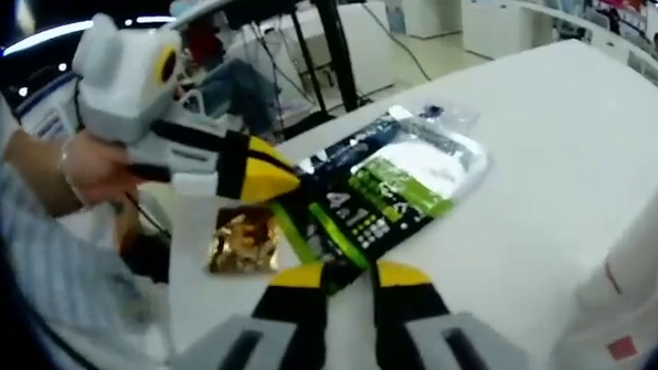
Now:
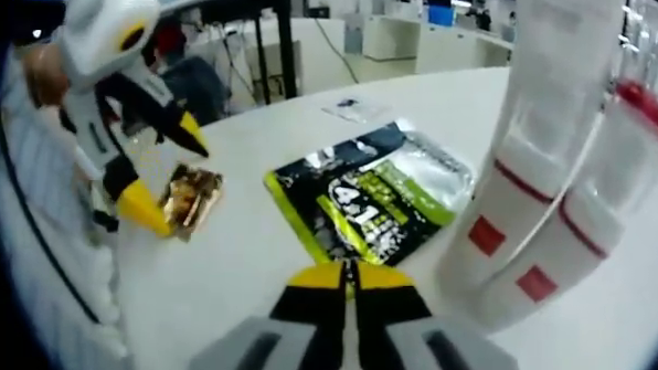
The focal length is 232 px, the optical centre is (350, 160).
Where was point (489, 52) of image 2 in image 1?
[535, 20]
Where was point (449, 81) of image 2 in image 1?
[525, 66]
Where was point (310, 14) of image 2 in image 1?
[348, 0]
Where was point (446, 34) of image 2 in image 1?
[488, 5]
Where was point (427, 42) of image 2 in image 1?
[470, 15]
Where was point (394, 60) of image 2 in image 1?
[440, 36]
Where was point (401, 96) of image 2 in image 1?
[487, 93]
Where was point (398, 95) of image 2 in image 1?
[483, 92]
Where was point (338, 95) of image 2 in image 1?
[415, 97]
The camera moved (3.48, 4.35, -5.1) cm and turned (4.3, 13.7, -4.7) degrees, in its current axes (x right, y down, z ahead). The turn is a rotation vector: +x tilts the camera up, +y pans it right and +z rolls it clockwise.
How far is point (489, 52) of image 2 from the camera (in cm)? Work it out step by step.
In image 1: (535, 20)
Lens distortion: too large to triangulate
Depth by eye ≈ 207.2 cm
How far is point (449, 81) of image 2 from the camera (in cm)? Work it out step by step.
In image 1: (525, 66)
Lens distortion: too large to triangulate
Depth by eye ≈ 41.0 cm
